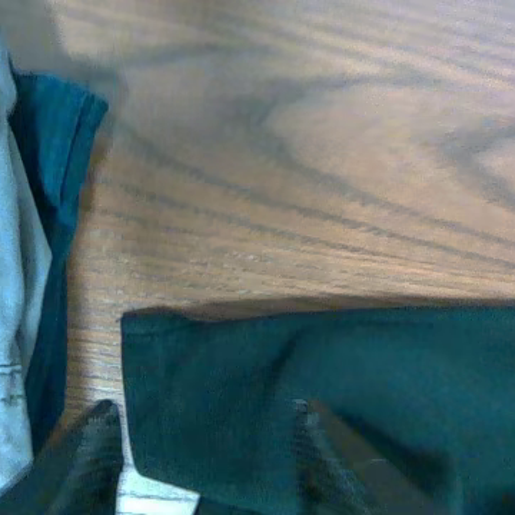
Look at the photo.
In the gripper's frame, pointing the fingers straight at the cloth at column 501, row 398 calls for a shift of 15 cm right and 9 cm down.
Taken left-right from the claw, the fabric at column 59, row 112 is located 6 cm left.
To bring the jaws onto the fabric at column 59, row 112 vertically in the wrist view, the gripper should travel 4 cm up.
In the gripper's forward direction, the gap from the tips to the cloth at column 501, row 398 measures 10 cm.
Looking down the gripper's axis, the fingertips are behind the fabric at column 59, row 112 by 11 cm.
